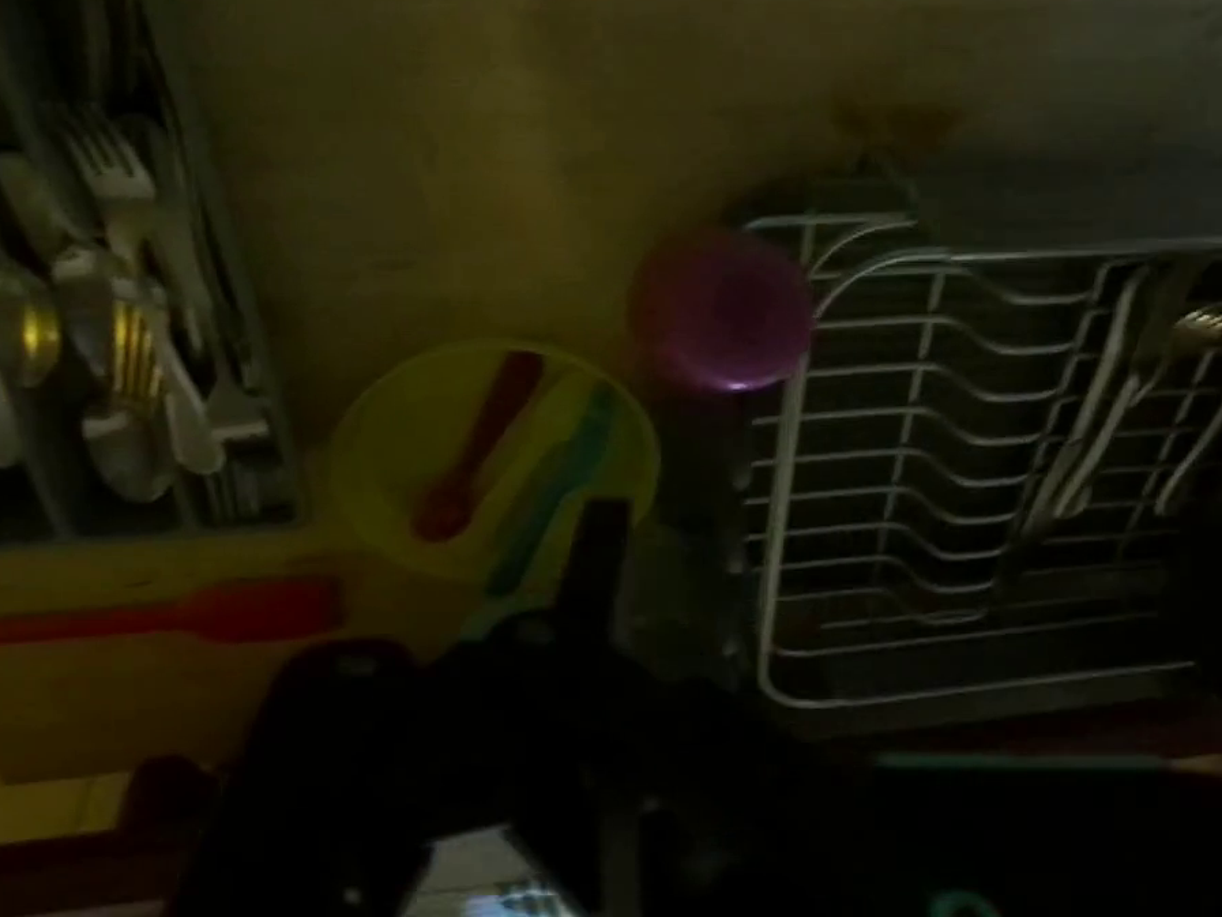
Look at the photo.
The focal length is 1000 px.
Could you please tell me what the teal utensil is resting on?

The teal utensil is resting on a round yellow plate.

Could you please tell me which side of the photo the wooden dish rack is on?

It's on the right, but it's wire, not wooden.

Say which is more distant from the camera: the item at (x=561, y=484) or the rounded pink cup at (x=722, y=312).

The item at (x=561, y=484) lies farther out.

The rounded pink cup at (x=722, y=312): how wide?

Around 0.076m across.

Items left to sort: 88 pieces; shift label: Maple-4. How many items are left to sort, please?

There are 88 pieces left to sort.

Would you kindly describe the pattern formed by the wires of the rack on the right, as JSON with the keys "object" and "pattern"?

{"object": "wire rack", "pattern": "rows of parallel wavy wires crossed by other wires"}

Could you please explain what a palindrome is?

A palindrome is a word or phrase that reads the same forwards and backwards, such as "level".

